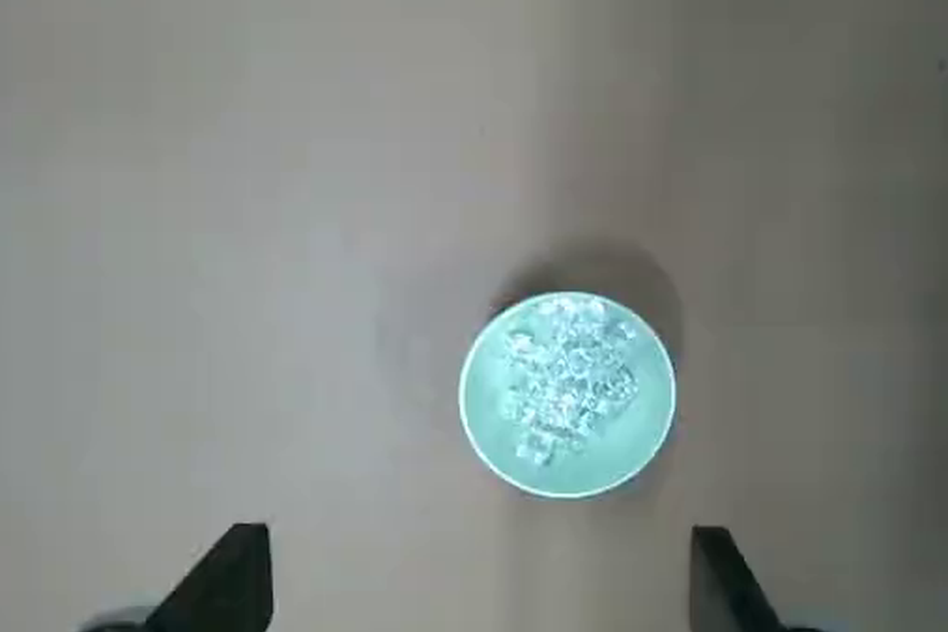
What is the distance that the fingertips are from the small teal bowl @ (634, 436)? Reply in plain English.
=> The gap between the jaw tips and the small teal bowl is about 0.334 m.
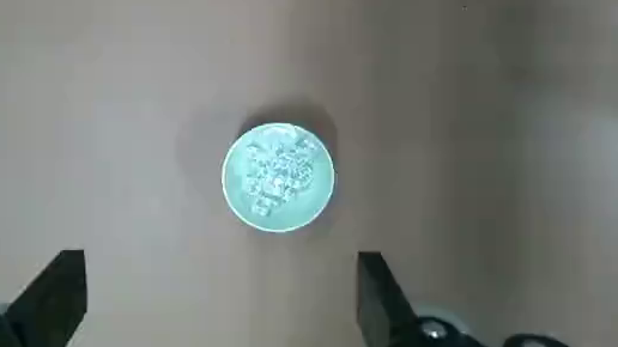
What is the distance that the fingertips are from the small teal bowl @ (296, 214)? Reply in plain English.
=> The gap between the jaw tips and the small teal bowl is about 0.443 m.
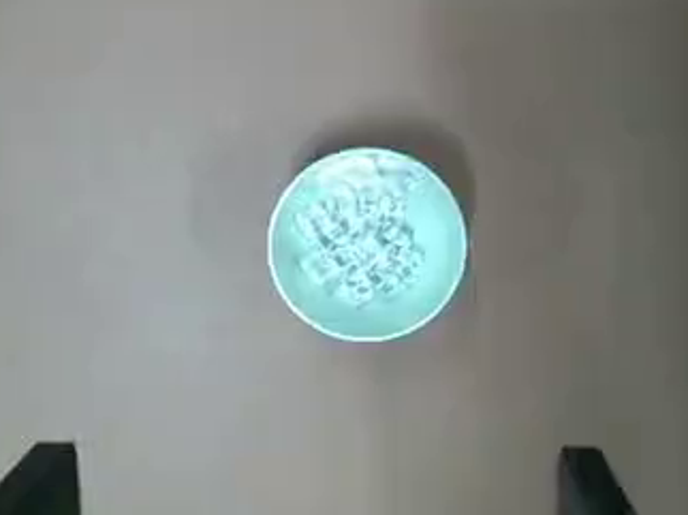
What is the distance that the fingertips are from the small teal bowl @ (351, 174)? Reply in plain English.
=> The gap between the jaw tips and the small teal bowl is about 0.437 m.
